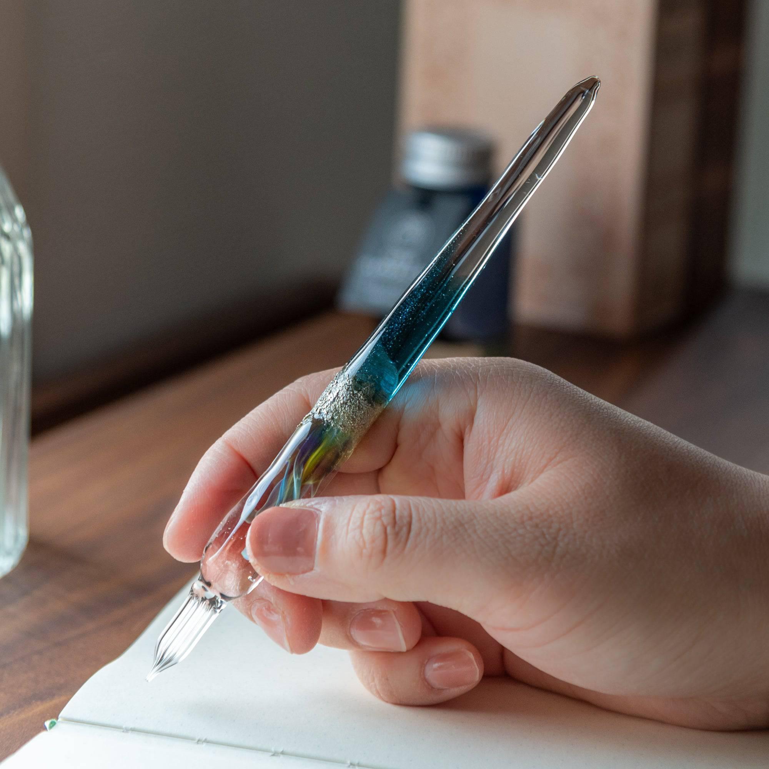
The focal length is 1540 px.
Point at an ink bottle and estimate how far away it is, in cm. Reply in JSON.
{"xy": [426, 229], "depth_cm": 55.3}
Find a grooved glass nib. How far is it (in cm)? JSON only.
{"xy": [186, 627], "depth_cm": 31.0}
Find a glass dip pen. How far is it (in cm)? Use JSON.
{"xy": [368, 377], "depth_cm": 30.4}
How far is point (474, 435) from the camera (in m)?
0.320
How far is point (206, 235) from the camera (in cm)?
62.4
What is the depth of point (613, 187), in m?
0.575
